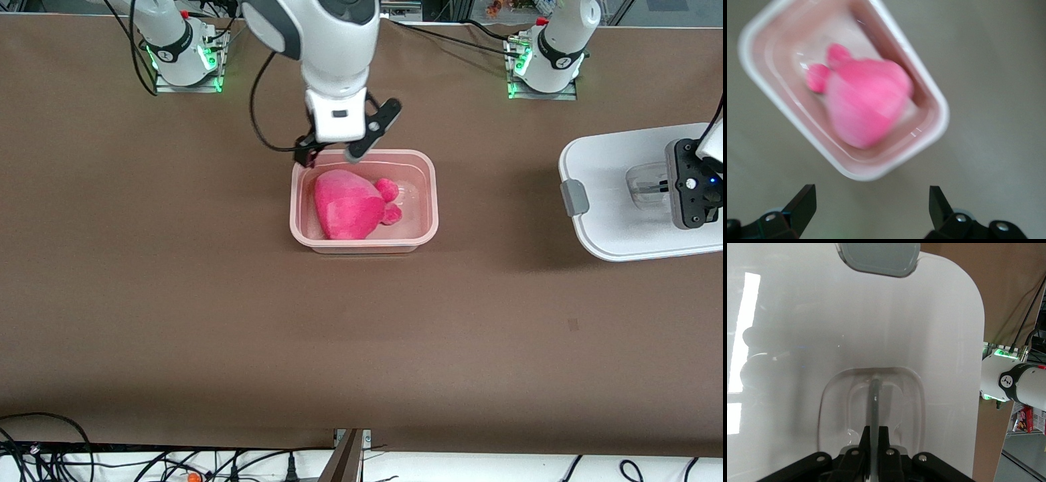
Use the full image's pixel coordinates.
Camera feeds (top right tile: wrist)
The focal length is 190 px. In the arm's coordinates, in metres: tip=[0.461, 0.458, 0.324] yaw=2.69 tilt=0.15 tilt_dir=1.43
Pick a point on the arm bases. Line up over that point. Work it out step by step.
Arm bases: pixel (949, 221)
Going straight down, the gripper lands at: (875, 111)
Error right in the picture: about 0.041 m
Error up in the picture: about 0.020 m (measured parallel to the ground, though from here the point appears below the landing spot)
Picture right, in the arm's axes = (cos(yaw), sin(yaw)) = (cos(2.69), sin(2.69)) = (-0.900, 0.436)
Picture up, in the arm's axes = (-sin(yaw), cos(yaw)) = (-0.436, -0.900)
Move = error right * picture right + error up * picture up = 0.041 * (-0.900, 0.436) + 0.020 * (-0.436, -0.900) = (-0.046, 0.000) m
Target = tip + move = (0.461, 0.458) + (-0.046, 0.000) = (0.415, 0.458) m
Length of the move = sqrt((-0.046)^2 + 0.000^2) = 0.046 m
Already lined up (within 0.02 m)? 0.046 >= 0.02, so no
